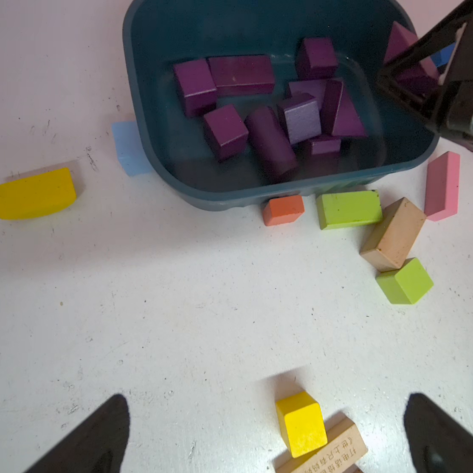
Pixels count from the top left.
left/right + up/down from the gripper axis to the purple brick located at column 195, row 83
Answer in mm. 58 millimeters to the left, 97 millimeters up
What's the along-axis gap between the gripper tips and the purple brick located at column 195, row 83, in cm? 20.7 centimeters
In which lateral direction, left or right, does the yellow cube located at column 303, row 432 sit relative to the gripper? right
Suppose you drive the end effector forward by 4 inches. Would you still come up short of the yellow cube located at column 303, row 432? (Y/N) N
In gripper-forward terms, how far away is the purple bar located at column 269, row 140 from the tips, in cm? 19.7 centimeters
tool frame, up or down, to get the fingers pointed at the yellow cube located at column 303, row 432 down
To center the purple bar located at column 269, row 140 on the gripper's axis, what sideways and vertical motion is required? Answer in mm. 3 millimeters to the right, 56 millimeters up
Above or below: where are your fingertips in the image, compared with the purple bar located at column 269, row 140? below
